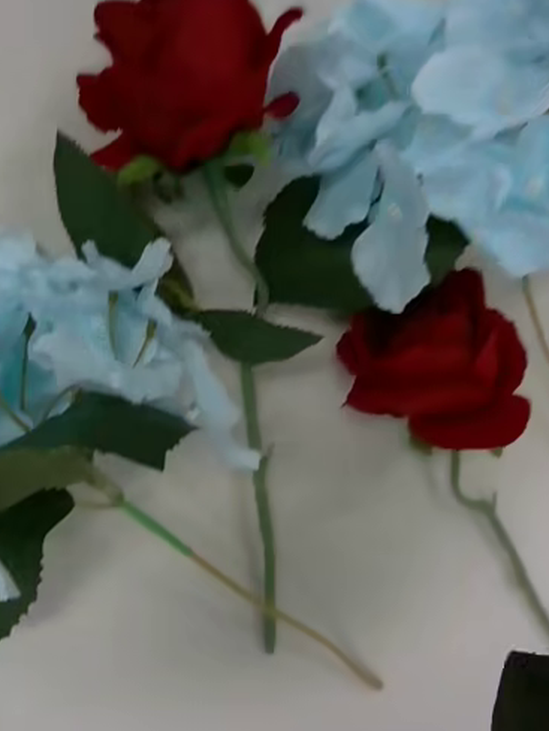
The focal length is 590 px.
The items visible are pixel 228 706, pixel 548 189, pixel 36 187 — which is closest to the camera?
pixel 548 189

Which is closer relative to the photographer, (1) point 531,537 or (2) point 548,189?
(2) point 548,189

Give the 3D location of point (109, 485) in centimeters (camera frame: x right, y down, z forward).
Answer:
(-7.6, 5.5, 26.4)

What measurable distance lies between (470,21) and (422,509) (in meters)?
0.232

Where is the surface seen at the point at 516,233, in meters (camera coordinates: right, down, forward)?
(0.089, -0.048, 0.222)

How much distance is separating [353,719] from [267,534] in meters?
0.133

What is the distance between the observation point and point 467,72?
7.88 inches

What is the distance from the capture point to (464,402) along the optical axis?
10.36 inches

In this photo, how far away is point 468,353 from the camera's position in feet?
0.835

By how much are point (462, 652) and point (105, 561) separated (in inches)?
8.64

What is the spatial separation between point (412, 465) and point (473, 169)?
6.65 inches

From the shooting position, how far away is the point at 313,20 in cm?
27.9

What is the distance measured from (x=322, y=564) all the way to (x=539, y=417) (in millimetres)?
151

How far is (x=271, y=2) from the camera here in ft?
0.892

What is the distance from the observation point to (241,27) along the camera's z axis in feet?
0.671

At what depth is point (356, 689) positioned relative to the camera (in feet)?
1.075

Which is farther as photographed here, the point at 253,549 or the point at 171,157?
the point at 253,549

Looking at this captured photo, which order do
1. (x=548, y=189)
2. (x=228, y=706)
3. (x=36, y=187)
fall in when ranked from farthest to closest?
(x=228, y=706) → (x=36, y=187) → (x=548, y=189)

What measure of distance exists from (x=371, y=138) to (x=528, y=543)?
0.256 metres

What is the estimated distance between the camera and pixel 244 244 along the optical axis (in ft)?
0.917

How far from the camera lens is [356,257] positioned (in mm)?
240

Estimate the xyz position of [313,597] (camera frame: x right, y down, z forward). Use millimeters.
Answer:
(21, 124, 312)
